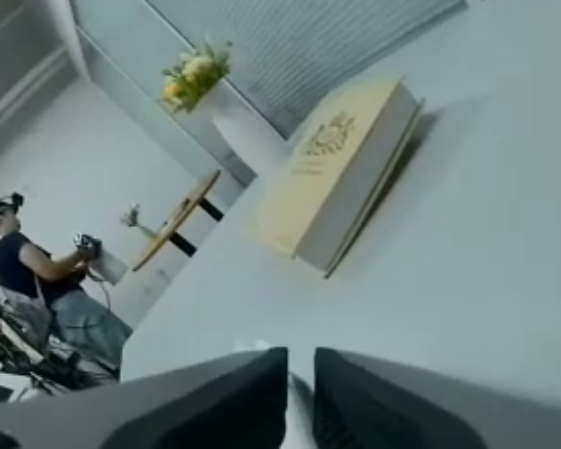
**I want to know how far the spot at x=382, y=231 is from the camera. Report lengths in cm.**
27

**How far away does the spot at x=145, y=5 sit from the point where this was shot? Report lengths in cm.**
122

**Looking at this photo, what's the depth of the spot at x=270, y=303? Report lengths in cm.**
34

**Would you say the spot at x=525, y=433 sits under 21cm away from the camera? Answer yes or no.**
yes

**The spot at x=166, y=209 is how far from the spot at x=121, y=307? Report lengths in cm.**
127

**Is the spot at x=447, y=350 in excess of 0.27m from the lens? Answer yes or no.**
no

